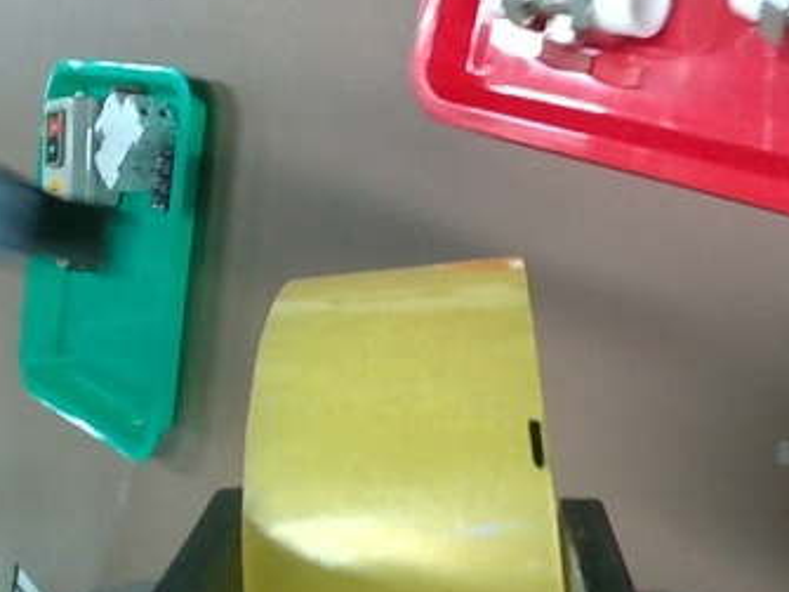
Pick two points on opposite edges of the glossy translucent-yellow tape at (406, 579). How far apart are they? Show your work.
Real size ≈ 4.8 cm
Edge pixels: (243, 542), (555, 512)
Size in pixels = √((555 − 243)² + (542 − 512)²) = 313 px
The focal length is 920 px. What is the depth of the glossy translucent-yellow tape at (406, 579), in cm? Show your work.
Distance from the camera = focal length × real size / size in pixels = 920 × 4.8 / 313 = 14.1 cm
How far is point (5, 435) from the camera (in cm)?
100.5
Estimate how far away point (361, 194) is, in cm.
63.5
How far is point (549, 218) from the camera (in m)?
0.529
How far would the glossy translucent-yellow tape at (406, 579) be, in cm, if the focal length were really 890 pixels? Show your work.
Distance from the camera = focal length × real size / size in pixels = 890 × 4.8 / 313 = 13.6 cm
